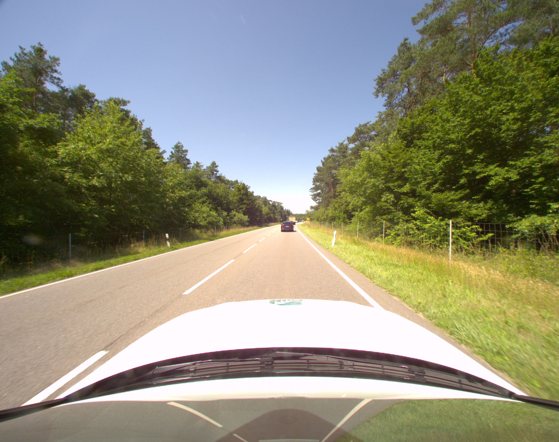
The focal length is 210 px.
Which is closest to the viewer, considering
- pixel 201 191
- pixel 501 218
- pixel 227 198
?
pixel 501 218

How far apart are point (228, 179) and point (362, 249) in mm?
72681

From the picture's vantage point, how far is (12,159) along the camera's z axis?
9.98 meters

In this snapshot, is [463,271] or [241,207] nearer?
[463,271]

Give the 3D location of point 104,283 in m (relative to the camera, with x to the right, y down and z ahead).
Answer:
(-4.60, 1.61, 5.37)

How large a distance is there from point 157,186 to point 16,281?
45.1ft

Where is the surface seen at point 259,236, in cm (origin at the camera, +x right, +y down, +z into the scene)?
(-240, 169, 2150)

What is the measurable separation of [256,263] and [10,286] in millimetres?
6180

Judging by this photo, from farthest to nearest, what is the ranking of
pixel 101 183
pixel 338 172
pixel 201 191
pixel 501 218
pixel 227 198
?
pixel 227 198 → pixel 201 191 → pixel 338 172 → pixel 101 183 → pixel 501 218

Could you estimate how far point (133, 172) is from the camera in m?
16.5

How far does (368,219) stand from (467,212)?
15.6m

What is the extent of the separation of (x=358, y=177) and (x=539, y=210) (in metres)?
9.56

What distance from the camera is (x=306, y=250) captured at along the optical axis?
10.7 m

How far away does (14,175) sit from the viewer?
380 inches

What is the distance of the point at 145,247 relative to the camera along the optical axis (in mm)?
12550

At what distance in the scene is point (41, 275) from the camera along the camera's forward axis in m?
6.02

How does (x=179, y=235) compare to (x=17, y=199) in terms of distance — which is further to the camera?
(x=179, y=235)

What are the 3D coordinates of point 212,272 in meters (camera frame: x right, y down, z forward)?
(-2.13, 1.55, 6.28)

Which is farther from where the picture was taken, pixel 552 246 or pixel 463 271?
pixel 552 246

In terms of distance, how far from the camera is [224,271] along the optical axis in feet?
20.9

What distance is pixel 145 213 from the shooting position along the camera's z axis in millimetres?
16337

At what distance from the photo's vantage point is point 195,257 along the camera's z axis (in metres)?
9.25

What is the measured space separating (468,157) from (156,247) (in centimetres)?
1907
